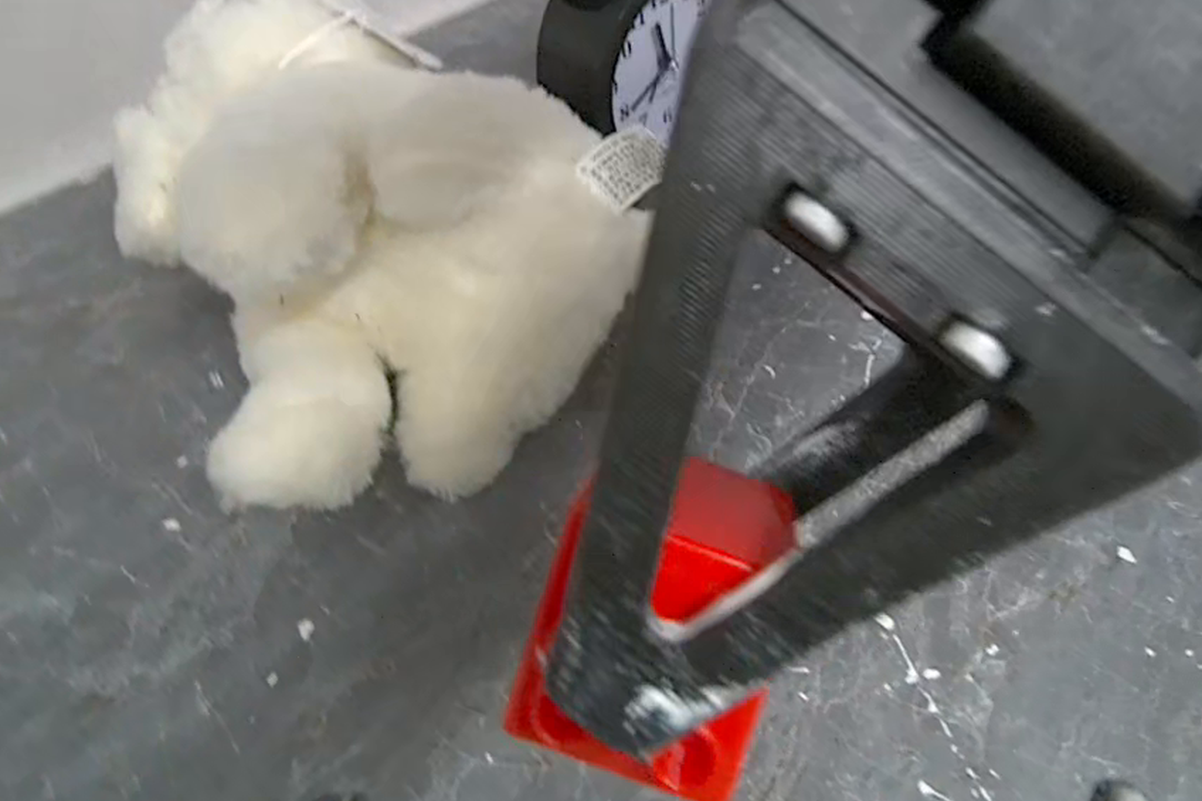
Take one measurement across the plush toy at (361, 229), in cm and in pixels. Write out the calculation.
Actual size ≈ 13.8 cm
Edge pixels: (215, 487), (452, 71)
Apparent size = sqrt((452 - 215)^2 + (487 - 71)^2) = 479 px
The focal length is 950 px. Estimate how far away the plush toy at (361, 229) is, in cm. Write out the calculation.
Distance from the camera = focal length * actual size / apparent size = 950 * 13.8 / 479 = 27.4 cm
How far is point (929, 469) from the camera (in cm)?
11.1
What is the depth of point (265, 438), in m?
0.289
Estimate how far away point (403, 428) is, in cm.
32.1
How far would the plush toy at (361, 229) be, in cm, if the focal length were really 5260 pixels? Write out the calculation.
Distance from the camera = focal length * actual size / apparent size = 5260 * 13.8 / 479 = 151.5 cm
